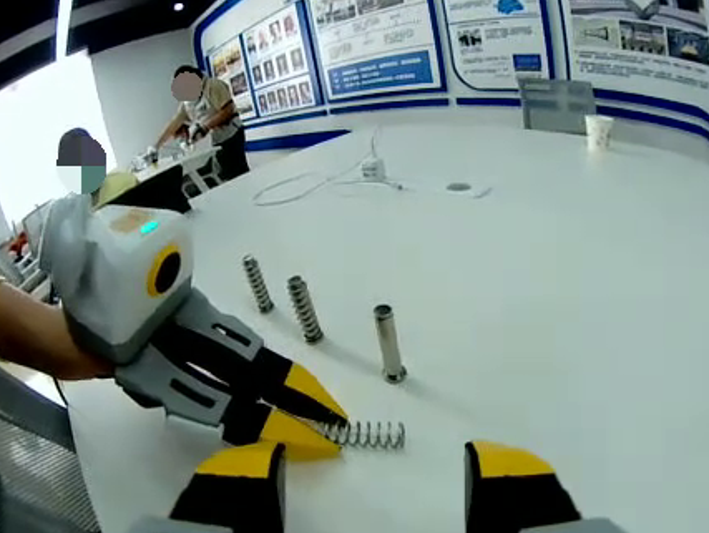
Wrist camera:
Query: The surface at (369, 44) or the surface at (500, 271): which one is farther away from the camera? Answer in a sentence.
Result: The surface at (369, 44) is the more distant one.
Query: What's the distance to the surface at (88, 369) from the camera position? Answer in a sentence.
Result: Its depth is about 5.8 inches.
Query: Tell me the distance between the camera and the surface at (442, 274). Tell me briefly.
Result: Estimated at 12.9 inches.
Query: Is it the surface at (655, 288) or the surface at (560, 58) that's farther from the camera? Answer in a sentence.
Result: The farther one is the surface at (560, 58).
